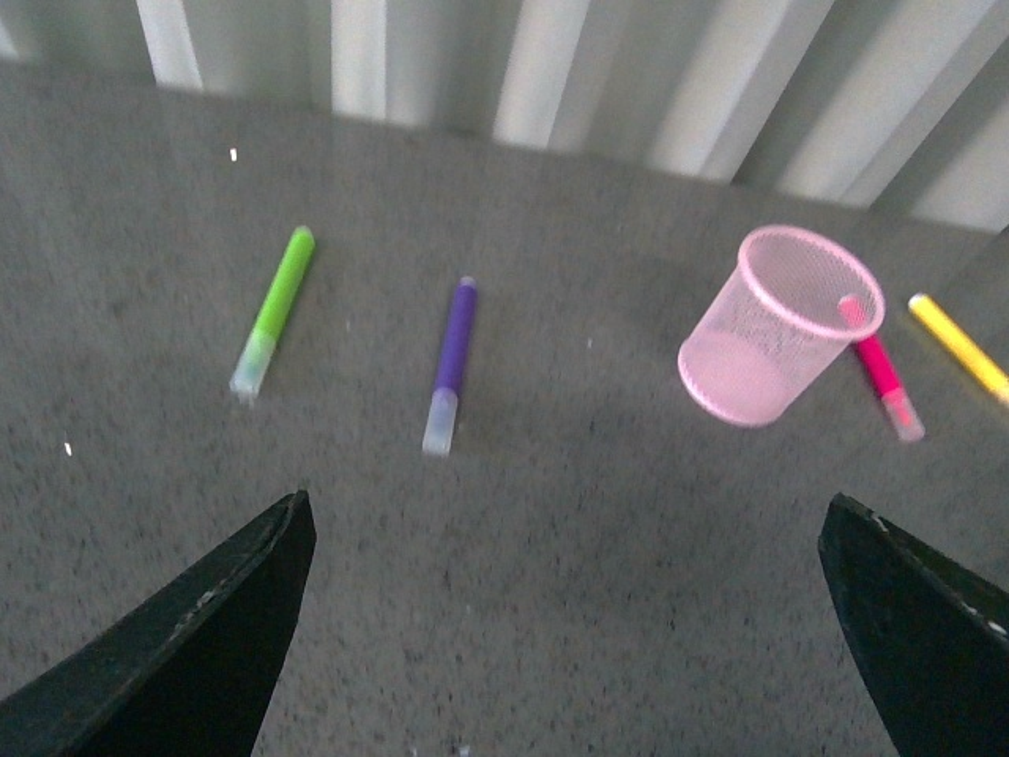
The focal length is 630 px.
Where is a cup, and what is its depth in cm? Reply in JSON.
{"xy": [776, 327], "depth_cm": 34.8}
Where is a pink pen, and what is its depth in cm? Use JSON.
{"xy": [877, 363], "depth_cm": 47.2}
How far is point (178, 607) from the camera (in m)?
0.071
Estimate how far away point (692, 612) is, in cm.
32.4
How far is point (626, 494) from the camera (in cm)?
36.2
